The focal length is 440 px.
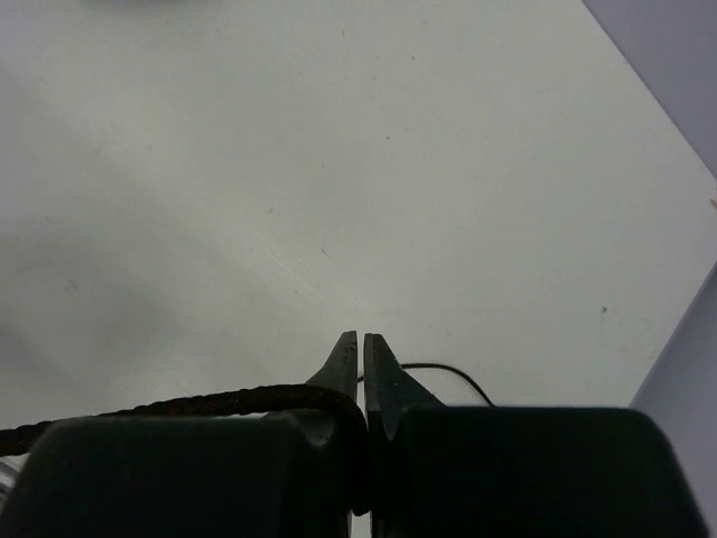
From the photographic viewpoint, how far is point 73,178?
1.138 ft

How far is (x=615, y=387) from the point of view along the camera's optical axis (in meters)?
0.518

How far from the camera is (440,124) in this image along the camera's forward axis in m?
0.447

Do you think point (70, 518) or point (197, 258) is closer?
point (70, 518)

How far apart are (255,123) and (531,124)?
29.6cm

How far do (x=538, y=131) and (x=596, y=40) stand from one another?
14.3 centimetres

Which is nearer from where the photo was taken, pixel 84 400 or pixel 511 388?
pixel 84 400

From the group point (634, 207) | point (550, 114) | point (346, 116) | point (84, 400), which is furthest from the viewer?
point (634, 207)

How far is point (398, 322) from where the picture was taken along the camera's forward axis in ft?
1.415

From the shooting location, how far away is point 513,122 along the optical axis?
1.557 ft

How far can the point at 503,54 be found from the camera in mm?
471

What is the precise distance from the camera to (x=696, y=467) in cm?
47.1

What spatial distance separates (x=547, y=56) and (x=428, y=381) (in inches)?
15.00

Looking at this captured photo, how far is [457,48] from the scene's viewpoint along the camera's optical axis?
454 millimetres

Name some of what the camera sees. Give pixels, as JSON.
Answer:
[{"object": "cable", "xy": [202, 400]}]

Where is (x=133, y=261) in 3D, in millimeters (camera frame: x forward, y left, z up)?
(360, 189, 9)

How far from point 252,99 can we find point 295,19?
87 millimetres

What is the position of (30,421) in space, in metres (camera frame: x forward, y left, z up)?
(0.338, 0.259, -0.116)
